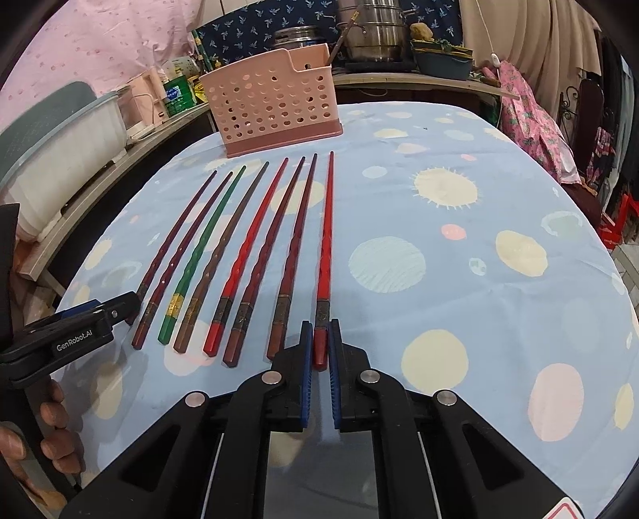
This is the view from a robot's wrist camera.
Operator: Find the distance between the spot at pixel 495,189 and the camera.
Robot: 18.4 cm
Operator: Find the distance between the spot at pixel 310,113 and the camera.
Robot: 29.5 cm
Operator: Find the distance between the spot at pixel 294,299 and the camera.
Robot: 14.8 cm
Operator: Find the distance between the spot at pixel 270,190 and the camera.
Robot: 23.4 cm
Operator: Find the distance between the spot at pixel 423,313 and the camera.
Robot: 12.6 cm
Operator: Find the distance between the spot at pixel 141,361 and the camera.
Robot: 13.4 cm
